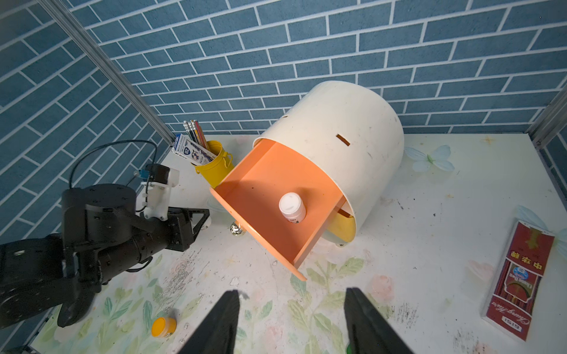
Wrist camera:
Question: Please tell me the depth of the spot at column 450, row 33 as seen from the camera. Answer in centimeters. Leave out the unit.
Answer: 39.9

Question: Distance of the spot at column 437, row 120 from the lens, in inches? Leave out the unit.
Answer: 21.6

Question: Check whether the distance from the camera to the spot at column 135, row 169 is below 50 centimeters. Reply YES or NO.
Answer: NO

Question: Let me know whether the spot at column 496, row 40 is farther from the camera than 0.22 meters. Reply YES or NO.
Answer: YES

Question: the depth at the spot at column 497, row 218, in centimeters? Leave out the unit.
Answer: 40.5

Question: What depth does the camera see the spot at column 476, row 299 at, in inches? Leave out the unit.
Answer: 13.5

